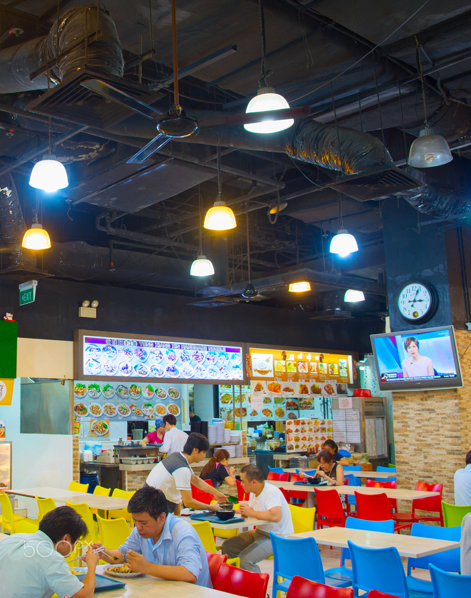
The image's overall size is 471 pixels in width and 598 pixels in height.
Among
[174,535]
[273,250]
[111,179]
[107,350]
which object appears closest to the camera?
[174,535]

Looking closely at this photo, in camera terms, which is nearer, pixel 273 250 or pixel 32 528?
pixel 32 528

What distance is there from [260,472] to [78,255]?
5.32 m

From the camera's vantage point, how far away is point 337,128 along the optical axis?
5.41m

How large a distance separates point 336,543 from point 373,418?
9.21 m

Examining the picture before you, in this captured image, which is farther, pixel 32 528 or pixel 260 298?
pixel 260 298

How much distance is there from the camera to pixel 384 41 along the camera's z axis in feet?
17.2

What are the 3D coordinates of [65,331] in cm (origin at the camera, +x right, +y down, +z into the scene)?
(-299, 57, 980)

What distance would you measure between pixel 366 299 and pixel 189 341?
4.97 meters

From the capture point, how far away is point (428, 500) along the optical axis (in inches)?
279

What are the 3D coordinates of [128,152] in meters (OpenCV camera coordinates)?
(-1.21, -1.67, 6.34)

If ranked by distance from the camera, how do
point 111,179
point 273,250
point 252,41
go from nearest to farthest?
point 252,41
point 111,179
point 273,250

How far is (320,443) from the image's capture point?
12.7 m

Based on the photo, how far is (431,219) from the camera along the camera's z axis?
837 centimetres

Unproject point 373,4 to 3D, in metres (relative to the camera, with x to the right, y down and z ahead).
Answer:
(1.19, -2.53, 4.79)

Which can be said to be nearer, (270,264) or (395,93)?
(395,93)

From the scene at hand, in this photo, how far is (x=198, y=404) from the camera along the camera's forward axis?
1348cm

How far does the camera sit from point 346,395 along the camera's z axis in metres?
14.8

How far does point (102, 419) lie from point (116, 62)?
27.1 feet

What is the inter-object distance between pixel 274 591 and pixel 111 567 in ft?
4.91

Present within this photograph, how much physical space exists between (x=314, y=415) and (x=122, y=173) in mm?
10061

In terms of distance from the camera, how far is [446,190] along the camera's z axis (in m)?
7.69

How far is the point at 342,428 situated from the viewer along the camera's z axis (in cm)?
1291
